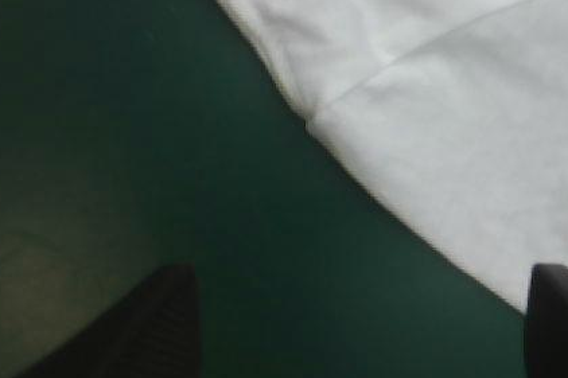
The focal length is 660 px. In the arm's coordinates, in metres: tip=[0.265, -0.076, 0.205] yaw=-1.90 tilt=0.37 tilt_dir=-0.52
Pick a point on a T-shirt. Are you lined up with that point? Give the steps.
T-shirt: pixel (536, 42)
Where the gripper would land: (342, 223)
Gap right in the image ≈ 0.073 m
Gap up in the image ≈ 0.063 m
Image right, in the arm's axes = (cos(yaw), sin(yaw)) = (cos(-1.90), sin(-1.90)) = (-0.323, -0.946)
Image up, in the arm's axes = (-sin(yaw), cos(yaw)) = (0.946, -0.323)
Move = gap right * image right + gap up * image up = 0.073 * (-0.323, -0.946) + 0.063 * (0.946, -0.323) = (0.036, -0.089) m
Goal = tip + move = (0.265, -0.076) + (0.036, -0.089) = (0.301, -0.165) m
Distance to move = sqrt(0.036^2 + (-0.089)^2) = 0.096 m
Lined up (within 0.02 m)? 0.096 >= 0.02, so no
